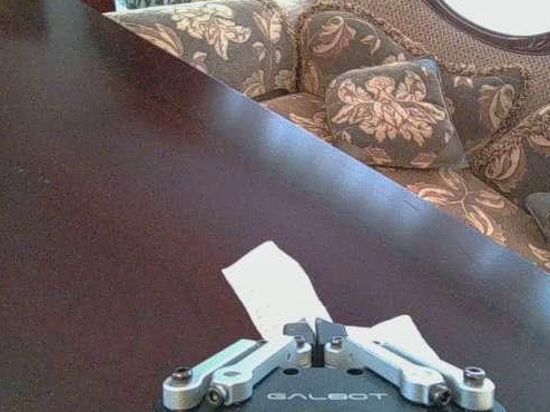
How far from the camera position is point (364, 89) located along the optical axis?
3.944 ft

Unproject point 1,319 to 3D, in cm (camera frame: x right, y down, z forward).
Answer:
(-12.4, 5.2, 19.8)

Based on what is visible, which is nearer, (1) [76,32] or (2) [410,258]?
(2) [410,258]

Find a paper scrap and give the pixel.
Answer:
(275, 285)

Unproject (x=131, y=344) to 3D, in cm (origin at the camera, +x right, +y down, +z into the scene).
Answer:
(-6.7, 6.5, 20.2)

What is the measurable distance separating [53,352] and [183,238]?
3.66 inches

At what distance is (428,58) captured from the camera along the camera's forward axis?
4.199ft

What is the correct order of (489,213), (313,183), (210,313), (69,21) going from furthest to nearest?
(489,213) → (69,21) → (313,183) → (210,313)

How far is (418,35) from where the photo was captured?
1351 millimetres

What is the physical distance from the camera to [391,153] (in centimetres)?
109.8

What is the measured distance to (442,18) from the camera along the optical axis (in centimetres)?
137.2

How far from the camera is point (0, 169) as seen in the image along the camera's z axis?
27.2 centimetres

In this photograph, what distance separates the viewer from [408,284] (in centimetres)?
27.1

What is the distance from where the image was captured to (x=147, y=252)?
0.810 feet

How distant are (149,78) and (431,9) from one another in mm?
1264

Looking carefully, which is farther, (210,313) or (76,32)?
(76,32)

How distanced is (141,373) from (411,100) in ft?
3.62

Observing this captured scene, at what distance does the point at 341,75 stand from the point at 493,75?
1.387ft
